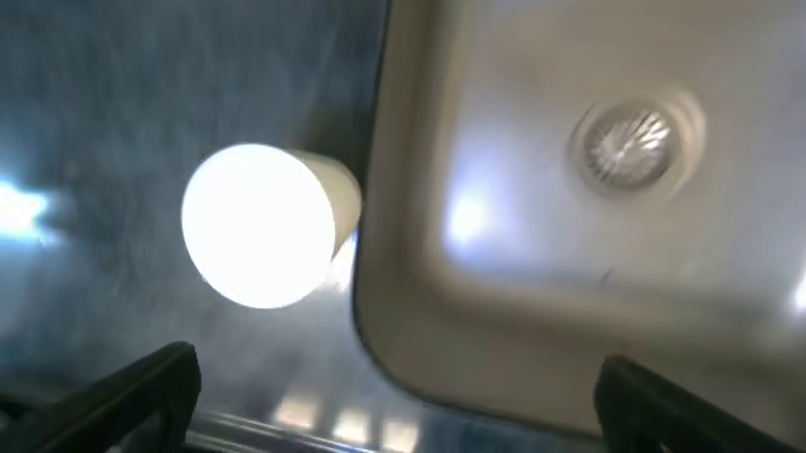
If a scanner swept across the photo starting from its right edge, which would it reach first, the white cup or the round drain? the round drain
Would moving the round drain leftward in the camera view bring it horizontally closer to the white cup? yes
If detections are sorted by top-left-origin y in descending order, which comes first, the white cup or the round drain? the white cup
